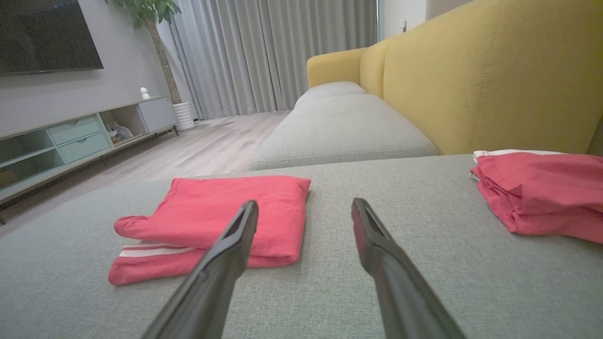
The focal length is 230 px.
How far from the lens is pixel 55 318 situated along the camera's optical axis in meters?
0.220

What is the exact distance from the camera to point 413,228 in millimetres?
255

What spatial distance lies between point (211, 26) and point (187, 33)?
39.3 cm

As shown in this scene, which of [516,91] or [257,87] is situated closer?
[516,91]

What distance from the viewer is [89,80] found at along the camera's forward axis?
2167mm

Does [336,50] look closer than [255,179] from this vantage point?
No

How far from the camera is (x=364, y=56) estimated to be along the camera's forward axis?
7.256 ft

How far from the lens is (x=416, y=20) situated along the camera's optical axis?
162.6 centimetres

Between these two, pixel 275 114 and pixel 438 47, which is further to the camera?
pixel 275 114

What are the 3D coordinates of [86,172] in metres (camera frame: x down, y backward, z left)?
(-0.144, -2.056, 1.965)

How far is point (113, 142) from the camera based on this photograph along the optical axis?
220.7 cm

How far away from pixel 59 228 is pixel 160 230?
0.977 feet

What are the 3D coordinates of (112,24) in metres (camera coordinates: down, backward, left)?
(-1.788, -2.411, 2.065)

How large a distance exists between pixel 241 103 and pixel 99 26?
1.881 metres

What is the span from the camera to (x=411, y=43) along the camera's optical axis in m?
0.896

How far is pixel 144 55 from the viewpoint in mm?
2868

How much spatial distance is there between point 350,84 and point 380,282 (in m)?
2.331
